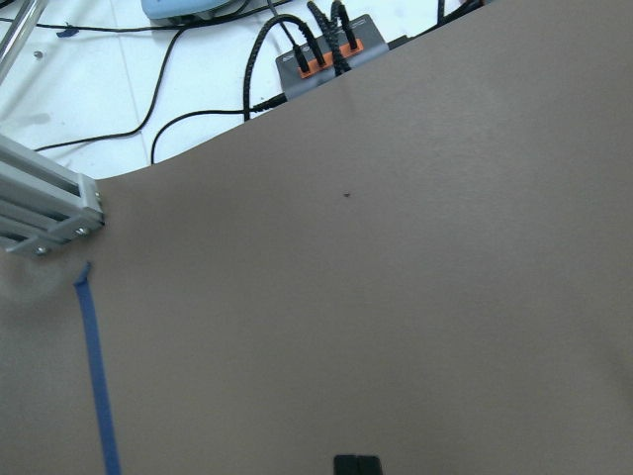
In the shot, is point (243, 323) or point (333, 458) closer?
point (333, 458)

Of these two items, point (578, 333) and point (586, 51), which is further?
point (586, 51)

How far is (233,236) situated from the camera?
0.952ft

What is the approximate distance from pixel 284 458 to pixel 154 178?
0.20 metres

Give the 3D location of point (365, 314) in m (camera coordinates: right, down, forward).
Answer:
(0.027, 0.044, 0.256)

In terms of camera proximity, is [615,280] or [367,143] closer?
[615,280]

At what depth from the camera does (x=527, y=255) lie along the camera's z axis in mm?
242

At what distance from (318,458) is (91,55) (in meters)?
0.49

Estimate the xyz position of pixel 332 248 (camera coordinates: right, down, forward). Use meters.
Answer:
(0.009, 0.008, 0.271)

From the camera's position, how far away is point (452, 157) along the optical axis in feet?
0.87

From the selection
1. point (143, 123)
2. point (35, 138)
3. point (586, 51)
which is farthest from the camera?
point (35, 138)

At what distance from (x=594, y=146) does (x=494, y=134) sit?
5.2cm

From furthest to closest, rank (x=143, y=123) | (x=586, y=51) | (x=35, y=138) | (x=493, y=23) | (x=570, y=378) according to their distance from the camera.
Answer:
(x=35, y=138)
(x=143, y=123)
(x=493, y=23)
(x=586, y=51)
(x=570, y=378)

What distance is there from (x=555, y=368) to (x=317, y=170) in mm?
170

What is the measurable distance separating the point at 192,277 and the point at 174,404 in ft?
0.25

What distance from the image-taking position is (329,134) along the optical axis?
292 mm

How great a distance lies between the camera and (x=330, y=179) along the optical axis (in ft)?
0.93

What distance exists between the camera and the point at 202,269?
11.41 inches

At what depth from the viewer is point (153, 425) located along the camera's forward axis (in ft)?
0.89

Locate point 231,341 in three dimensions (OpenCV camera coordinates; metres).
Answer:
(-0.051, 0.063, 0.272)

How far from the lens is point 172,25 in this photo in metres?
0.49

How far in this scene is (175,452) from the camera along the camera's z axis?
10.36 inches

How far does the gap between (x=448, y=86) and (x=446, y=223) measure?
0.285 ft
